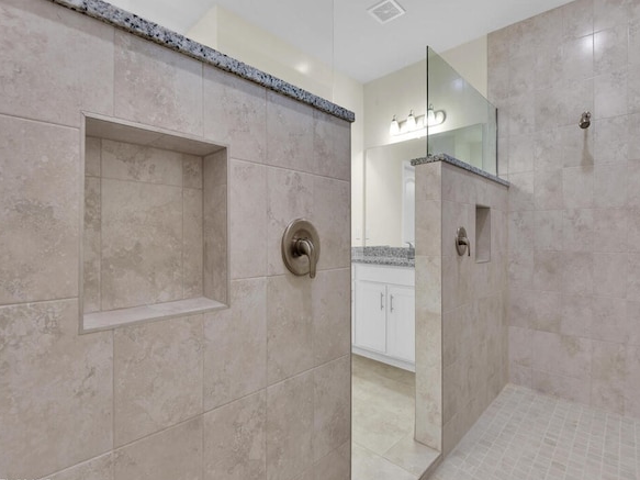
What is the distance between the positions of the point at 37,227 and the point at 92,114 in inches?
9.1

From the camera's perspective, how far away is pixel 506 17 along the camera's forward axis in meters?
2.50

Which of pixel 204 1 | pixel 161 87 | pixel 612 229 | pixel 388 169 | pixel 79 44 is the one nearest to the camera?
pixel 79 44

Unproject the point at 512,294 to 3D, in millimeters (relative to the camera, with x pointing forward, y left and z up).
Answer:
(2619, -1487, -424)

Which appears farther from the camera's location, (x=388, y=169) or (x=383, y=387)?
(x=388, y=169)

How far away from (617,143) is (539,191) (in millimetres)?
508

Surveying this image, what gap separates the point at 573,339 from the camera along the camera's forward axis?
236 centimetres

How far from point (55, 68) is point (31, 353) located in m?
0.50

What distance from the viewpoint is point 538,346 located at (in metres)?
2.49

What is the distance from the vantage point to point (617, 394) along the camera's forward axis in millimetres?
2190

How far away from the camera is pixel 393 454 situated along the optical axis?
175 cm

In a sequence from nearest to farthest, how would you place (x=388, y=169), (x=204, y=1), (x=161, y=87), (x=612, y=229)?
(x=161, y=87), (x=204, y=1), (x=612, y=229), (x=388, y=169)

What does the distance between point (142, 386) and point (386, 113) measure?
10.9 ft

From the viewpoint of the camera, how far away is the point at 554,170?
7.89ft

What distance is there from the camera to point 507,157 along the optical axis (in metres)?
2.61

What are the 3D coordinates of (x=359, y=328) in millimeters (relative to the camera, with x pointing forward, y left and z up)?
(2928, -341, -768)

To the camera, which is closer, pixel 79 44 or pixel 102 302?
pixel 79 44

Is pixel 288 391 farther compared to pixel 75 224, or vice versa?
pixel 288 391

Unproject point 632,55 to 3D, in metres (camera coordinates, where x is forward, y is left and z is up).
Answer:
(2.13, -1.98, 1.17)

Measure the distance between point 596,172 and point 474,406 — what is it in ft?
5.67

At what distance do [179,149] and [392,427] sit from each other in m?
1.91

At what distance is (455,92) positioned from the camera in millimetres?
2151

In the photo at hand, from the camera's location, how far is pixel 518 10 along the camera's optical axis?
2.42 meters
